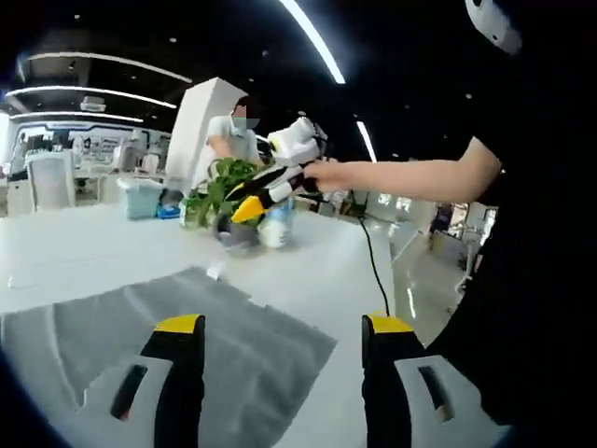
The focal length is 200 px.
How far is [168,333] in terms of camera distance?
0.075 m

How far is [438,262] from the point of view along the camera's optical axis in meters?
3.744

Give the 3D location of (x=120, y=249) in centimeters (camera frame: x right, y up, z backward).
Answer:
(-43.6, -5.7, -36.7)

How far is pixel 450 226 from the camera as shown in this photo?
14.668 feet

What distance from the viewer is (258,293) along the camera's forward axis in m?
0.382

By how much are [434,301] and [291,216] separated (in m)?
2.454

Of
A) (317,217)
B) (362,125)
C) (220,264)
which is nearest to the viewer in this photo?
(220,264)

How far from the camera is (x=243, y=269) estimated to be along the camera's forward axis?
18.51 inches

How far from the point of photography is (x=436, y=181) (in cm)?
26.6

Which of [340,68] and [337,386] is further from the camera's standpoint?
[340,68]

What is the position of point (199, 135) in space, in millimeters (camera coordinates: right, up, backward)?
(-1472, 1478, -2707)

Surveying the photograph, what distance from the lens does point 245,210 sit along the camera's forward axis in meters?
0.285

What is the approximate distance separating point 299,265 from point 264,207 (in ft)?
1.044

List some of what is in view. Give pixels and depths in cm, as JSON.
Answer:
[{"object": "leafy green potted plant", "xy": [219, 191], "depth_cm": 60.1}, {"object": "thin grey rectangular cloth towel", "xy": [244, 350], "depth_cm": 23.1}]

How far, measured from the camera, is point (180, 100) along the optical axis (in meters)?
3.479

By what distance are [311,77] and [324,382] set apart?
3.372 metres

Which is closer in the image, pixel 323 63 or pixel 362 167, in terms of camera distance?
pixel 362 167

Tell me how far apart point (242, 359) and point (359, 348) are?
0.187m
